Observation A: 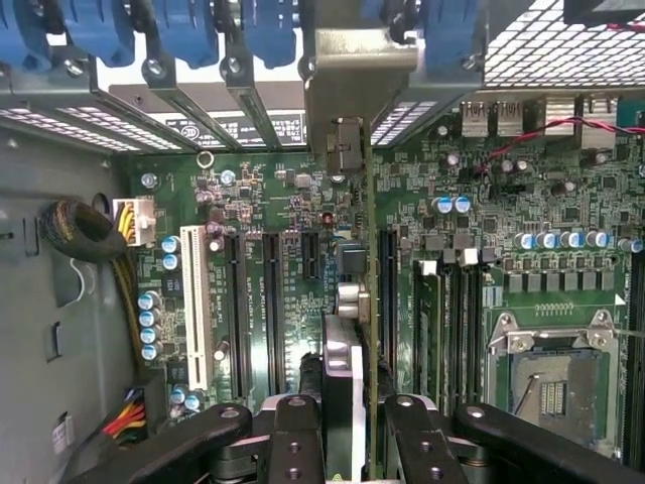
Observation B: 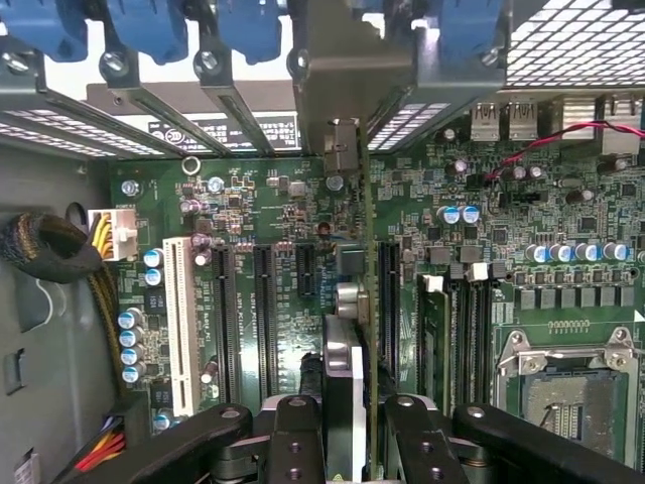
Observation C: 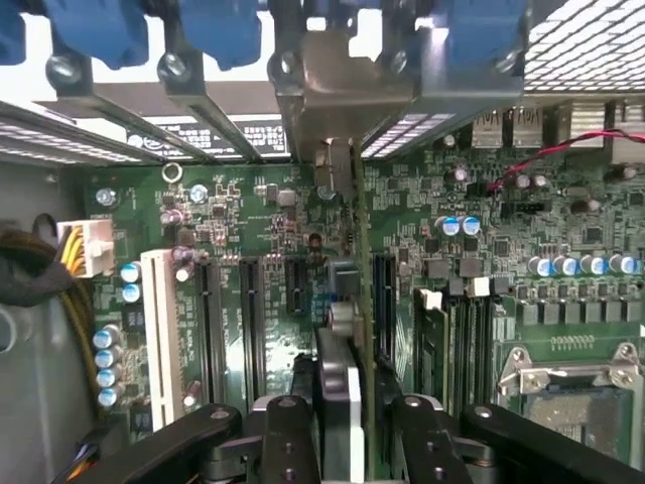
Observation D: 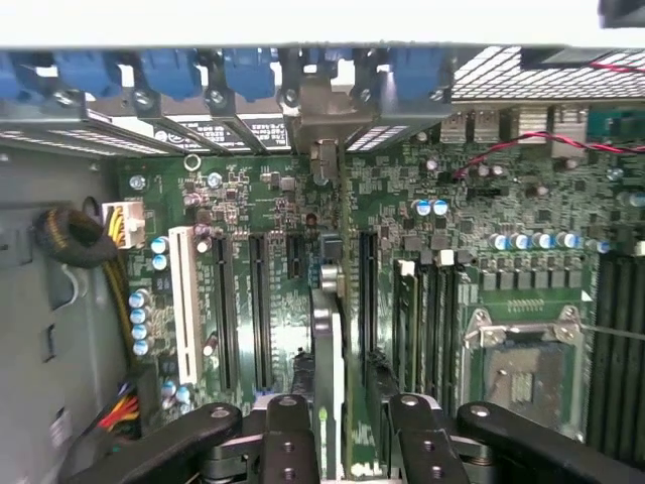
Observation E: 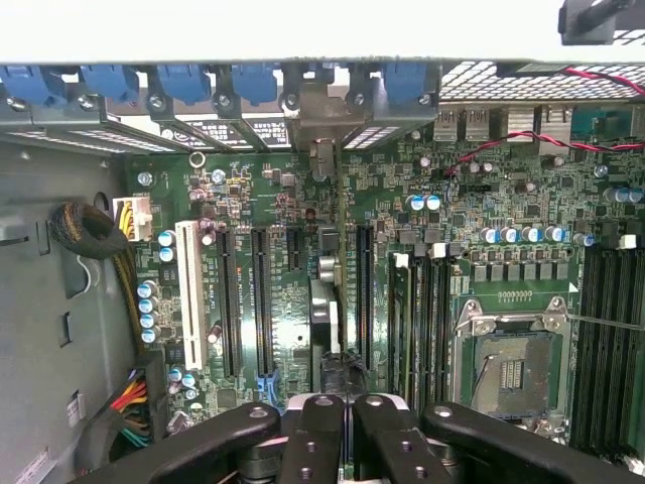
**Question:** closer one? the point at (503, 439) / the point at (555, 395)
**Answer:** the point at (503, 439)

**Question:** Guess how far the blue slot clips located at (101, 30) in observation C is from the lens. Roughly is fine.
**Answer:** about 6 cm

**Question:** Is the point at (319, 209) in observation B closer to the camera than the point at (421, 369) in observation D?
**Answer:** yep

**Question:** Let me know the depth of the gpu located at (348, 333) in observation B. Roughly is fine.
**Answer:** about 13 cm

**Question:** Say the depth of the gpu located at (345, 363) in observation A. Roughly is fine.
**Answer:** about 12 cm

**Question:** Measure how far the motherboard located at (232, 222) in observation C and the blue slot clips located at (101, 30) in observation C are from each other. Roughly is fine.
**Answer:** about 12 cm

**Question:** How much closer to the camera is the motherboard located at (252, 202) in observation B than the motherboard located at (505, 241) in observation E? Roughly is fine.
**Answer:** 4 cm

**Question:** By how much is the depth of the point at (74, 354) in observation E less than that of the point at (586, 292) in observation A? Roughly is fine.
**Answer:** 4 cm

